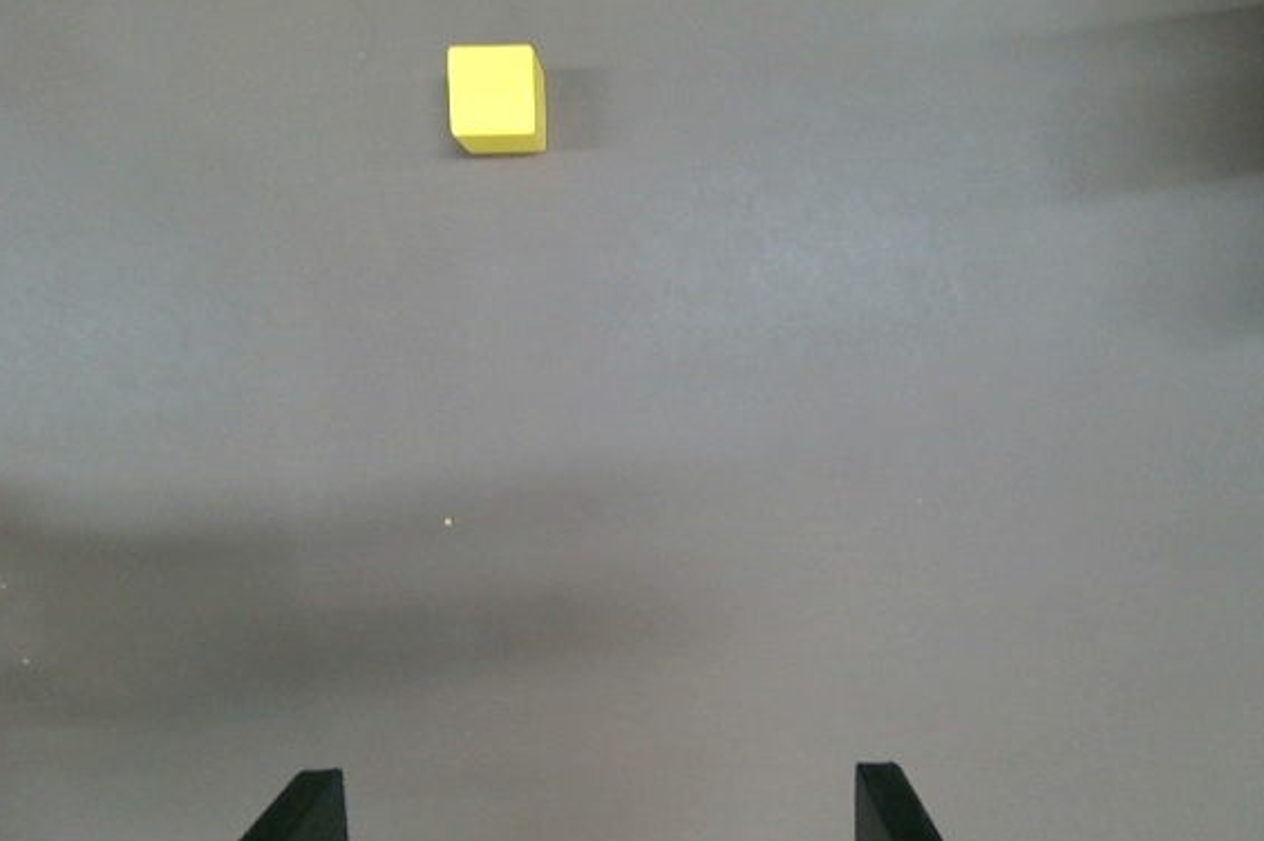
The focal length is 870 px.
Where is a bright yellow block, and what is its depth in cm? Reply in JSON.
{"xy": [497, 81], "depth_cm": 48.4}
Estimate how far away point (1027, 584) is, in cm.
56.8
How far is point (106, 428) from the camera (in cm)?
56.6
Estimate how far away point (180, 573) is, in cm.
57.8
